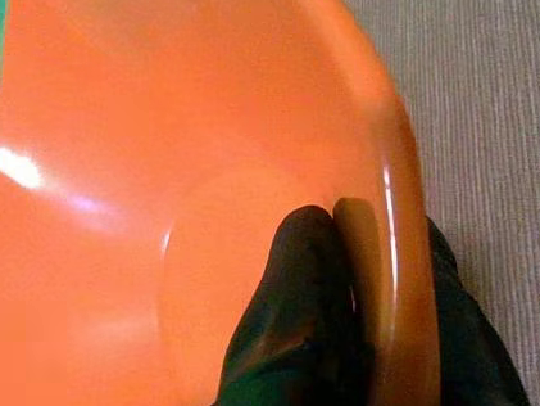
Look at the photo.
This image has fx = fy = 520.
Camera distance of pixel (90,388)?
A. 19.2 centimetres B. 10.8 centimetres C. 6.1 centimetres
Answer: A
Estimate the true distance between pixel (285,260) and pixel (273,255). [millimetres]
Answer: 6 millimetres
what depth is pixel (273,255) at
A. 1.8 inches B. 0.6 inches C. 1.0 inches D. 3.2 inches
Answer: D
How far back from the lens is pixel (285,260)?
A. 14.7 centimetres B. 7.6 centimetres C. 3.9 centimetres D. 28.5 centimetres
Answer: B
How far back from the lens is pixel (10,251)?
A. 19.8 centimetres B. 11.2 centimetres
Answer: A
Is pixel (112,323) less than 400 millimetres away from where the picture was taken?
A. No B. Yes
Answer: B
